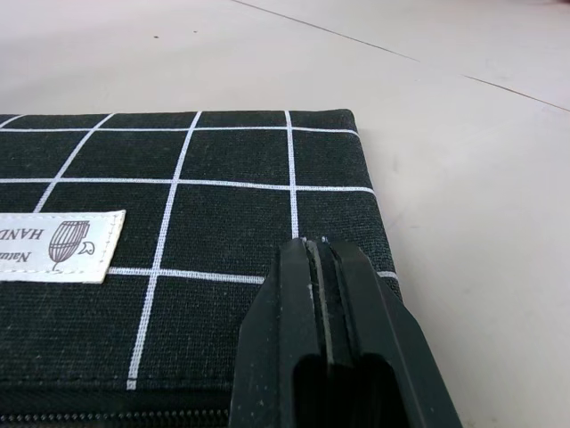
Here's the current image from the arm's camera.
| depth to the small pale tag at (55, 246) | 0.100 m. |
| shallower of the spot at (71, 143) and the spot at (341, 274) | The spot at (341, 274). |
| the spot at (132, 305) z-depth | 0.089 m. |
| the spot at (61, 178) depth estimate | 0.121 m. |
